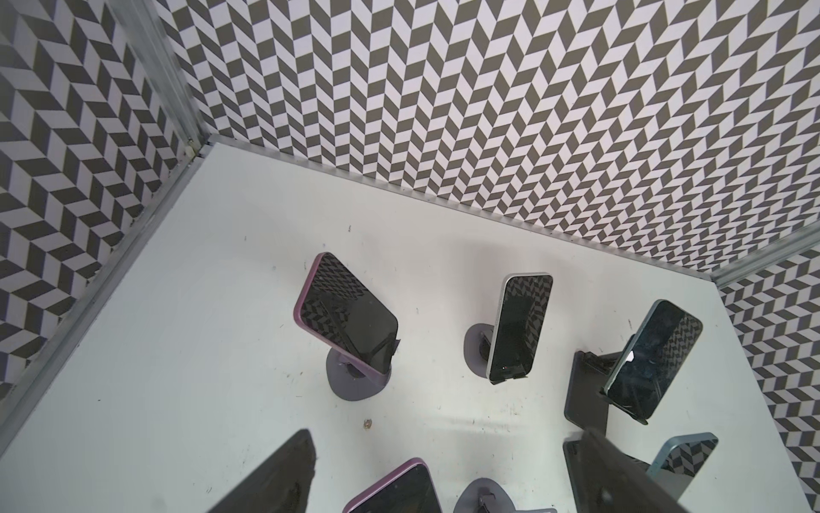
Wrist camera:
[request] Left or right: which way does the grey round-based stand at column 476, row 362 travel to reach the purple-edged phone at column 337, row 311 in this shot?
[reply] Left
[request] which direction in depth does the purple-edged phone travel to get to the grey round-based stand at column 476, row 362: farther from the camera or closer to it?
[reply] Farther
